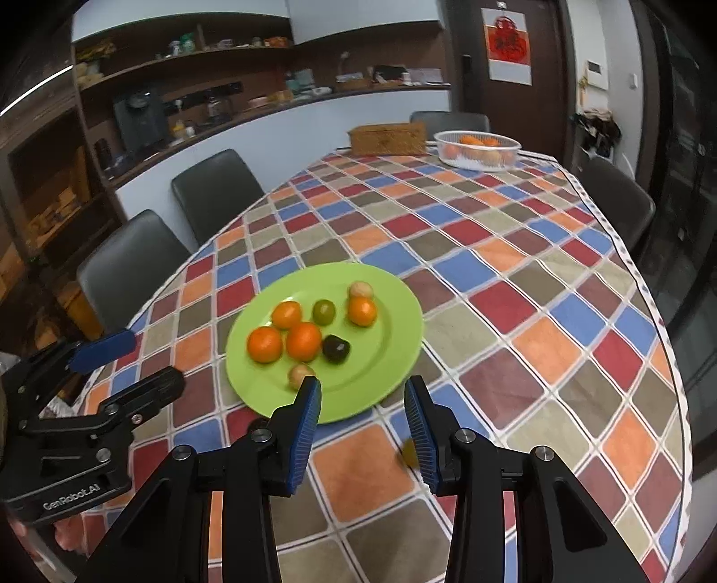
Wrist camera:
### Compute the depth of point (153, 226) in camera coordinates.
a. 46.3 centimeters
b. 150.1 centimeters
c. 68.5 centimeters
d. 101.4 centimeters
c

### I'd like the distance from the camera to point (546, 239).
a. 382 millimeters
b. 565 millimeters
a

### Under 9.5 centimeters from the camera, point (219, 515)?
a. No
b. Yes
a

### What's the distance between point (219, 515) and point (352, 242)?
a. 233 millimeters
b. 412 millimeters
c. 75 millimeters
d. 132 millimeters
b

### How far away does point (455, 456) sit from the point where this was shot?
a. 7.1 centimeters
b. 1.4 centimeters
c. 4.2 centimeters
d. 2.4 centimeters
a

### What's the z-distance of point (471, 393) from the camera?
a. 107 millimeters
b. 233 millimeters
b

